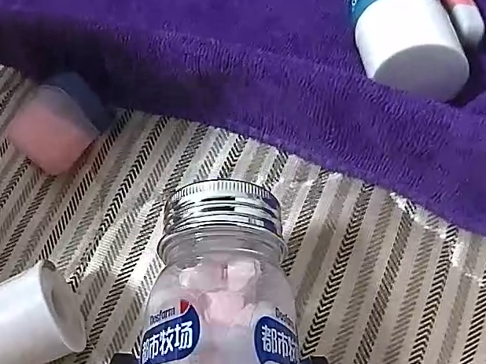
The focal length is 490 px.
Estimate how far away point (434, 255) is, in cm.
14.3
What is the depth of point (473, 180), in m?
0.128
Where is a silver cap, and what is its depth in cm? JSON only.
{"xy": [211, 202], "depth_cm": 11.7}
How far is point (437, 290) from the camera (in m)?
0.139
